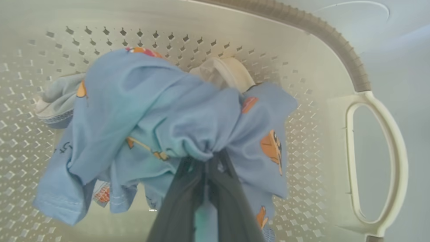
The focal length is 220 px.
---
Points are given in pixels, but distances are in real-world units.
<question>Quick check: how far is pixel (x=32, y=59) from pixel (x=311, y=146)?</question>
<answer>About 23.6 cm.</answer>
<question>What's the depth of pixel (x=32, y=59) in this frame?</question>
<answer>Depth: 15.1 cm.</answer>
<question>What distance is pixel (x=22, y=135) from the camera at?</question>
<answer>That's 18.0 cm.</answer>
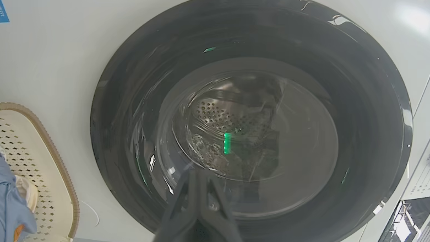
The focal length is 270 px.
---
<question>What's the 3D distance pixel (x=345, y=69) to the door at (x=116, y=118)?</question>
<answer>About 31.0 cm, straight-line.</answer>
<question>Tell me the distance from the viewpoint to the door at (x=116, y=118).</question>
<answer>The depth is 38.8 cm.</answer>
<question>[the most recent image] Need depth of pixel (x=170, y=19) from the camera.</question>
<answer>Maybe 31.5 cm.</answer>
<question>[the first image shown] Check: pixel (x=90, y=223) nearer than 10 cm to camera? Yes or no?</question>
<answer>no</answer>
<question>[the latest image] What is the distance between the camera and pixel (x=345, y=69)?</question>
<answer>It's about 33.4 cm away.</answer>
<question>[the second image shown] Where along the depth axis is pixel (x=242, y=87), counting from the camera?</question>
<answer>Roughly 42.0 cm.</answer>
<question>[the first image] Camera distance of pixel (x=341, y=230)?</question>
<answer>I'd say 17.2 cm.</answer>
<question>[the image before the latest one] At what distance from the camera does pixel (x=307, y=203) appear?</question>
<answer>About 19.8 cm.</answer>
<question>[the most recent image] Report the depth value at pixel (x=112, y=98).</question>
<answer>Roughly 37.0 cm.</answer>
